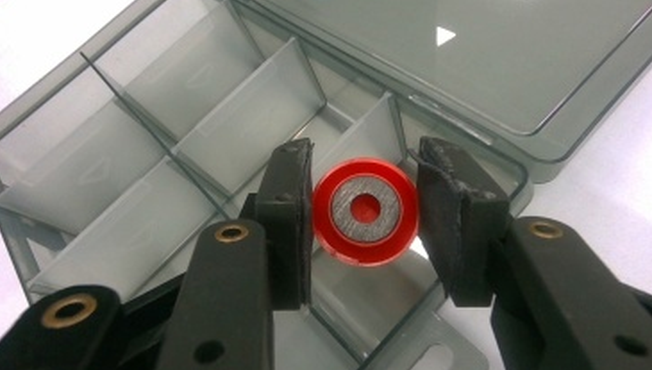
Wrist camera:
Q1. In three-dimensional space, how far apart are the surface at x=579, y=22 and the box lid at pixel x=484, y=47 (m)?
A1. 0.040 m

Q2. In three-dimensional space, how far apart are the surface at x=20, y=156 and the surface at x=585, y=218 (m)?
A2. 0.242 m

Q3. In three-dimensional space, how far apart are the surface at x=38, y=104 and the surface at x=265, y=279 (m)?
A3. 0.188 m

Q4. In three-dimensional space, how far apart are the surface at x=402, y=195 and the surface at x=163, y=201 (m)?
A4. 0.097 m

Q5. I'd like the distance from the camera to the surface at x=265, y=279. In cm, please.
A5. 6.1 cm

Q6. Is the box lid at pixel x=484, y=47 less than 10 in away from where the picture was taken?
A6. Yes

